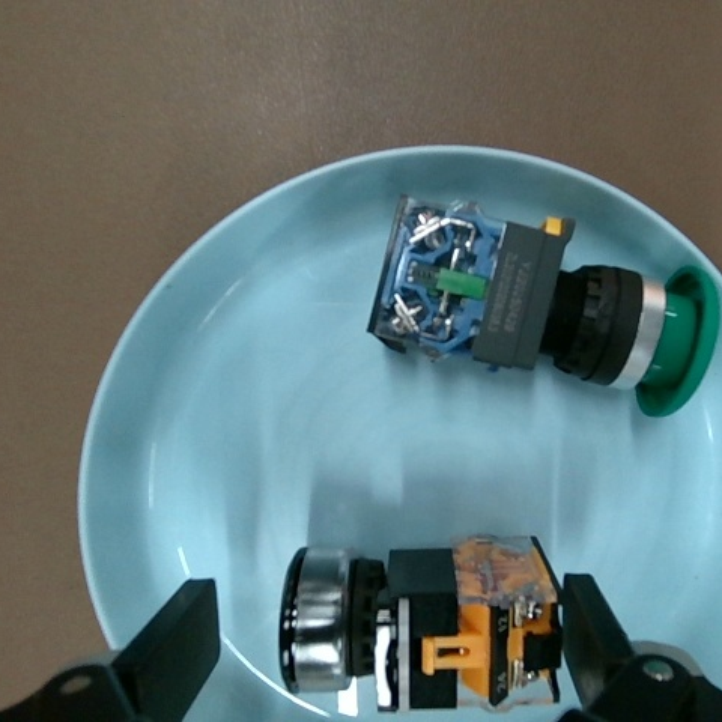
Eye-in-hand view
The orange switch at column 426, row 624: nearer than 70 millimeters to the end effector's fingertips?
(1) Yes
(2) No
(1)

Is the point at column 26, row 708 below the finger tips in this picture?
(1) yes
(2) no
(1)

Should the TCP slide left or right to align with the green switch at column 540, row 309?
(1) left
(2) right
(2)

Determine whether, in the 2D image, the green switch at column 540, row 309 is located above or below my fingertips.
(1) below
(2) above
(2)

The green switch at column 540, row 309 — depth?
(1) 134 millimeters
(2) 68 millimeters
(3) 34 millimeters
(1)

